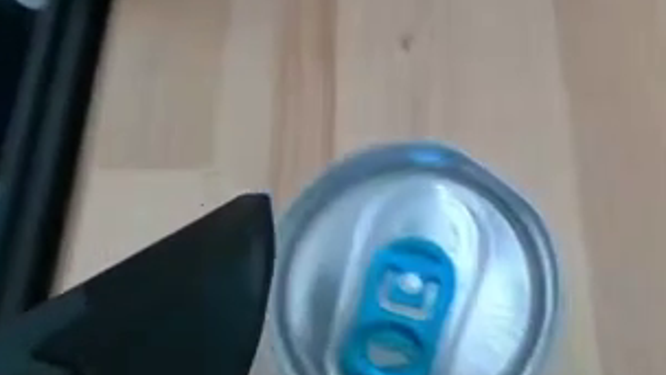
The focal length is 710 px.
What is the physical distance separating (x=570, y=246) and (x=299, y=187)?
0.344 feet

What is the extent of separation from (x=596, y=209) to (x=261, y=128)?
0.136 meters

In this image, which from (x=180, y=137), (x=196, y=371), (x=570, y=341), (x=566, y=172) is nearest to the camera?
(x=196, y=371)

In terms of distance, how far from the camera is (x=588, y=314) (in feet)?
0.809

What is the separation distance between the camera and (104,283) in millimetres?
79

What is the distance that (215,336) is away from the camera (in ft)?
0.249

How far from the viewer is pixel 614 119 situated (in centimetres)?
27.4

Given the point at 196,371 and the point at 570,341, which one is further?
the point at 570,341

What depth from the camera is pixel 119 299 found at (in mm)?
78

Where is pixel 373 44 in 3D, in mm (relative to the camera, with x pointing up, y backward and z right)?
(61, -303, 18)

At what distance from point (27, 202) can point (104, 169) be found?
0.028 meters

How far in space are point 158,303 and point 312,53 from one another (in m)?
0.236

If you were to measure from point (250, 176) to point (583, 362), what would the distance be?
14.1 cm

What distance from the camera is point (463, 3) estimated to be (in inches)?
12.06

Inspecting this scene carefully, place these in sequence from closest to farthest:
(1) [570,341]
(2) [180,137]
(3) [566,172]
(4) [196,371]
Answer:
1. (4) [196,371]
2. (1) [570,341]
3. (3) [566,172]
4. (2) [180,137]

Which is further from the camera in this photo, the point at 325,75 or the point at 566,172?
the point at 325,75

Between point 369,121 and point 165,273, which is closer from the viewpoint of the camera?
point 165,273

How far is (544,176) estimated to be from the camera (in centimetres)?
26.9

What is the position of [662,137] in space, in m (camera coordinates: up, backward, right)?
(0.019, -0.269, 0.131)

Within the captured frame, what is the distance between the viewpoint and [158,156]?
0.966 ft

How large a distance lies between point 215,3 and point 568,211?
0.584 feet

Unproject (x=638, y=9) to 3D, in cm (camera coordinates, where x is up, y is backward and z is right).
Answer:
(7.8, -29.3, 13.5)

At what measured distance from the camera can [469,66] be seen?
0.961 feet
